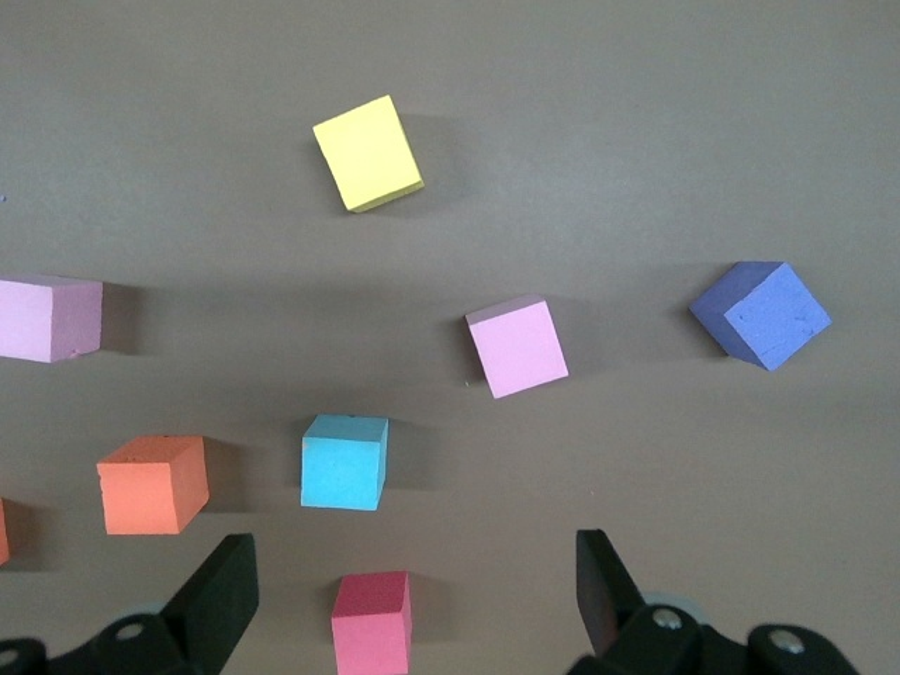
To bring the orange block seen at (155, 485) toward the yellow cube seen at (363, 144), should the gripper drag it rightward in the image? yes
Knock the pink block seen at (513, 333) into the yellow cube seen at (363, 144): which way does the yellow cube seen at (363, 144) go on camera, right or left? left
Suppose a coordinate system puts the pink block seen at (513, 333) at a higher x than the orange block seen at (155, 485). Toward which image side, left or right, does x increase? right
Which of the orange block seen at (155, 485) or the yellow cube seen at (363, 144) sits with a smaller gap to the image's upper border? the yellow cube
